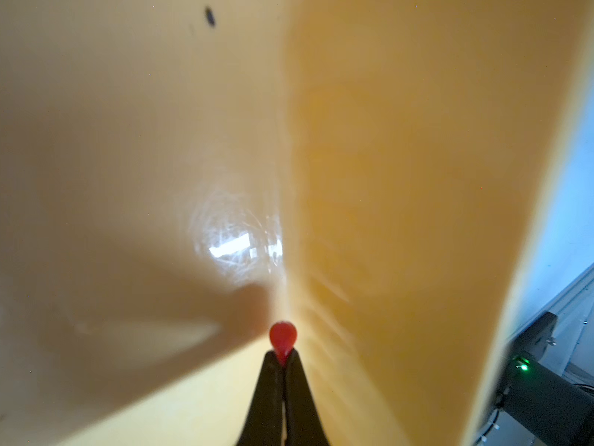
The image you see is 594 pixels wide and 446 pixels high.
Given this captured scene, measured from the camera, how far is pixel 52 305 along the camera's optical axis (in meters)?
0.061

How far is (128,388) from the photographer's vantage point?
79mm

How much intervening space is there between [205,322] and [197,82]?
0.229ft

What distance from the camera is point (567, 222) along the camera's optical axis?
10.04 inches

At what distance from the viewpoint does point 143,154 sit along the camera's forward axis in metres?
0.060

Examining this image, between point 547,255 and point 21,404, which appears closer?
point 21,404

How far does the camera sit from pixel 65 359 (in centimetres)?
6.6

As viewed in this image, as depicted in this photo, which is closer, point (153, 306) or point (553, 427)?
point (153, 306)

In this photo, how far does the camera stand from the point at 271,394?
0.072 metres

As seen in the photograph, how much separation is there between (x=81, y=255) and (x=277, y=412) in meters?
0.064

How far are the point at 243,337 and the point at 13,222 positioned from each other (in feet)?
0.242

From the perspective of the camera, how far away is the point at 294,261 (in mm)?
95

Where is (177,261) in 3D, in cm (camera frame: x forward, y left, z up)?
(7.4, 3.6, -1.1)

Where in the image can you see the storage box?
(411,192)

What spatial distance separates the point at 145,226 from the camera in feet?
0.216

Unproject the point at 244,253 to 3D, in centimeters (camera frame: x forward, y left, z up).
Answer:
(8.4, 1.8, -1.0)

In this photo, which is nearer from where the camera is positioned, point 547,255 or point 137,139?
point 137,139

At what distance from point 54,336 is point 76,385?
0.058ft
